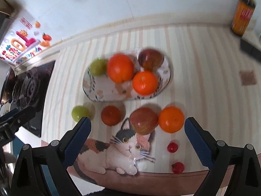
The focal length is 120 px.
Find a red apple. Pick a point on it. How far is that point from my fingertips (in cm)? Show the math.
Where the fingertips would meet: pixel (138, 117), depth ≈ 12.9 cm
Red apple: pixel (150, 59), depth ≈ 29.2 cm
Ahead = object depth − fingertip depth = 29.2 − 12.9 = 16.3 cm
Right of the fingertips ≈ 3.2 cm
Down from the fingertips ≈ -9.9 cm
Total distance = √(ahead² + right² + down²) = √(16.3² + 3.2² + (-9.9)²) = 19.3 cm
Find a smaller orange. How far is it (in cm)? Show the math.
Pixel: (145, 83)
Opposite edges: (135, 75), (156, 91)
Apparent span = √((156 − 135)² + (91 − 75)²) = 26 px
True span ≈ 6.4 cm
Distance = focal length × true span / apparent span = 120 × 6.4 / 26 = 29.5 cm
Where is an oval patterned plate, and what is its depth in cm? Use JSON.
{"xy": [92, 86], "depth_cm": 37.1}
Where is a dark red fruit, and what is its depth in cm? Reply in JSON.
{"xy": [110, 115], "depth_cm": 28.1}
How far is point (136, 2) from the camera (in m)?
0.325
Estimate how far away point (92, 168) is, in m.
0.282
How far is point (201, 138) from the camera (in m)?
0.073
